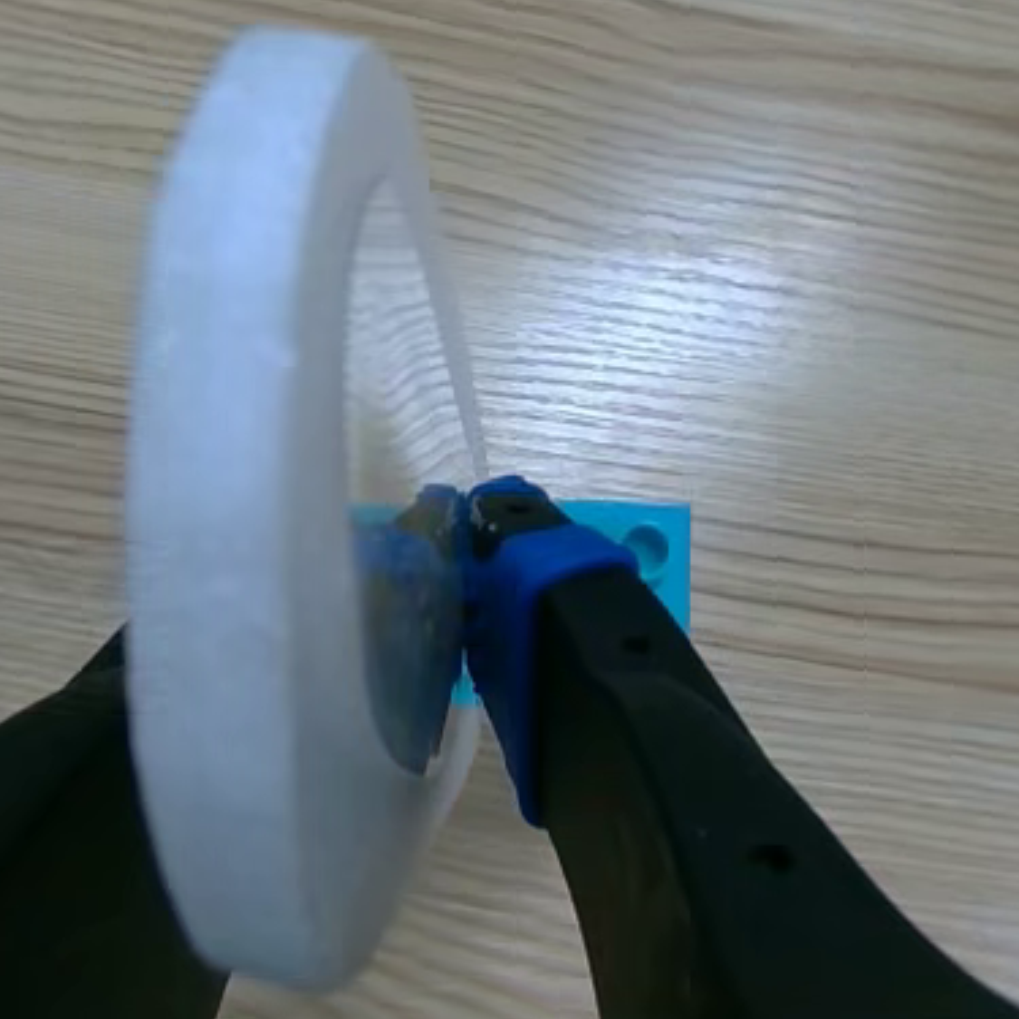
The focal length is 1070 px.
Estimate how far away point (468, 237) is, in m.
0.26
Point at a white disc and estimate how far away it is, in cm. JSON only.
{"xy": [289, 824], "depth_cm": 6.7}
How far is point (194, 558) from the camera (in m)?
0.06
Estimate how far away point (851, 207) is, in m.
0.28
